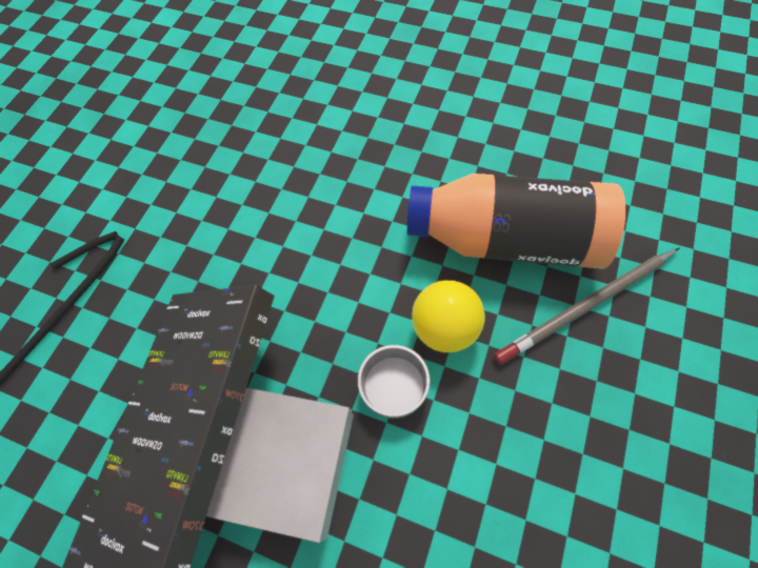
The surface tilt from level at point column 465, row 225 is 52 degrees.
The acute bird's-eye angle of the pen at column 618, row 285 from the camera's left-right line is 30 degrees.
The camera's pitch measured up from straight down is 25 degrees.
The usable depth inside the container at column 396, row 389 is 15 mm.
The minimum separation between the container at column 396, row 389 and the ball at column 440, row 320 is 7 mm.
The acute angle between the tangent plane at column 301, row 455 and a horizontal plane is 0 degrees.
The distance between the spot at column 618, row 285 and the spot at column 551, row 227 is 62 mm.
